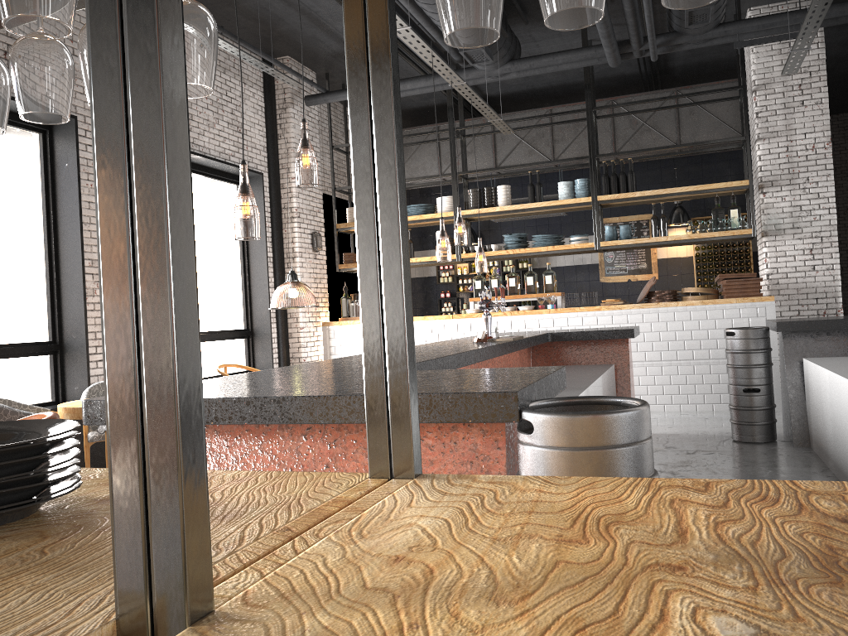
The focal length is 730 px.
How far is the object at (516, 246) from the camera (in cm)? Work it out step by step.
Opposite edges: (504, 246), (528, 244)
Actual span ≈ 33.8 cm
Apparent span = √((528 - 504)² + (246 - 244)²) = 24 px
Distance = focal length · actual span / apparent span = 730 · 33.8 / 24 = 1028.1 cm
